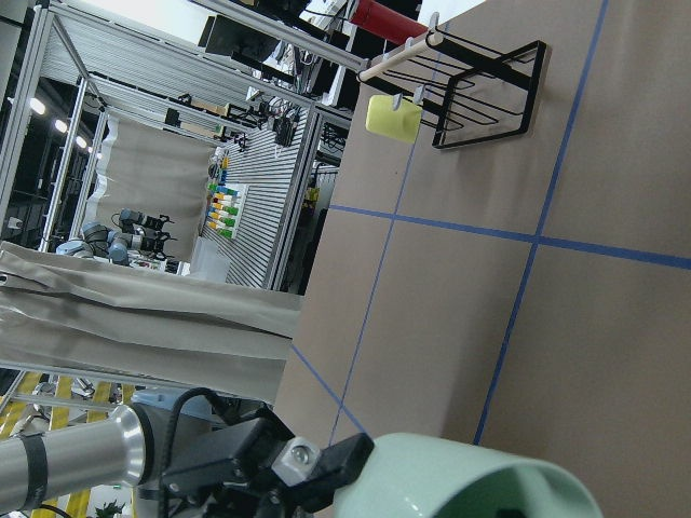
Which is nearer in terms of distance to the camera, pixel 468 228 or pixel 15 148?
pixel 468 228

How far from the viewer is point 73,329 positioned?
1699 millimetres

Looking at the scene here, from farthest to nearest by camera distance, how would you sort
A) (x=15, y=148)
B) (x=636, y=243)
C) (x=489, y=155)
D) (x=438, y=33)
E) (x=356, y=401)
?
(x=15, y=148) > (x=356, y=401) > (x=489, y=155) > (x=438, y=33) > (x=636, y=243)

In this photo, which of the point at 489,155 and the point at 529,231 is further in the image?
the point at 489,155

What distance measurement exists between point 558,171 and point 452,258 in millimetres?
222

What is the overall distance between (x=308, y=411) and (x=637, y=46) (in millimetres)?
970

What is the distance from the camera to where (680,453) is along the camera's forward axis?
16.62 inches

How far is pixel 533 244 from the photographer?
633mm

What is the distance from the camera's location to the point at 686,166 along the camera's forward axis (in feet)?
1.55

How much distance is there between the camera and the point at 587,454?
501 millimetres

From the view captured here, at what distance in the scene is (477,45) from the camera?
0.80 meters

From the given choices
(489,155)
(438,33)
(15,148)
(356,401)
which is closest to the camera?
(438,33)

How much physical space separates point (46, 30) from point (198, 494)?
1818 millimetres

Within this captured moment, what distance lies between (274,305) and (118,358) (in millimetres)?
578

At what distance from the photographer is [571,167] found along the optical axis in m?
0.60

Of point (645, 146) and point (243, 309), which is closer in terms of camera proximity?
point (645, 146)

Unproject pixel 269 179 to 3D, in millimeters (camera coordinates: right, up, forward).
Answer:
(-348, 353, 2269)

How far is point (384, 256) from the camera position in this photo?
1005 mm

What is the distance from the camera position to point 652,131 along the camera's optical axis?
20.26 inches

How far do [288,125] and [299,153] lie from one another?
0.766ft

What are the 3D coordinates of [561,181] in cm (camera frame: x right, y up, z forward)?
(26.7, 9.3, 61.4)

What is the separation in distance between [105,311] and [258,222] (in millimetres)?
791

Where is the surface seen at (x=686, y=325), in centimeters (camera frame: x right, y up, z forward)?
(30.3, -6.1, 44.1)
